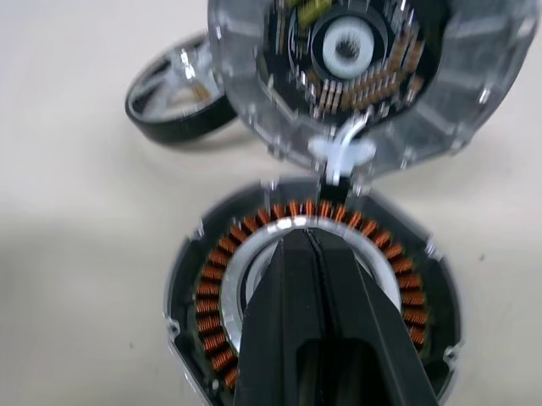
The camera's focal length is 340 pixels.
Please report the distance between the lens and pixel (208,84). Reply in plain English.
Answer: Looks like 6.7in.
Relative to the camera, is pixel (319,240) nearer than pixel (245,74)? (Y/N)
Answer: Y
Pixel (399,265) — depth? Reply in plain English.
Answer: Roughly 4.6in.
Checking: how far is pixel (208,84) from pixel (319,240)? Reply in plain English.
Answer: They're about 4.7in apart.
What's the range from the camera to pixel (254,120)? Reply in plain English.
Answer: Approximately 5.0in.
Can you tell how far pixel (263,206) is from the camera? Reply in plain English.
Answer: 5.3in or so.
